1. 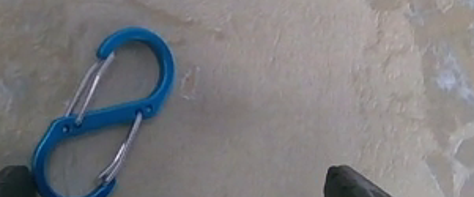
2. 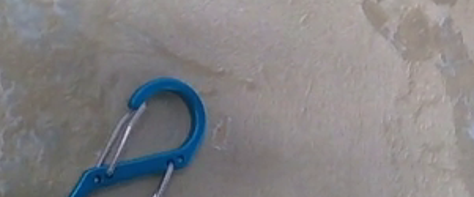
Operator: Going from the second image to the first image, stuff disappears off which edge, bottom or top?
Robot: top
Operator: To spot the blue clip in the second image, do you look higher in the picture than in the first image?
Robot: no
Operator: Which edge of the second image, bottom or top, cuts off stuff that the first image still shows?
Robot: bottom
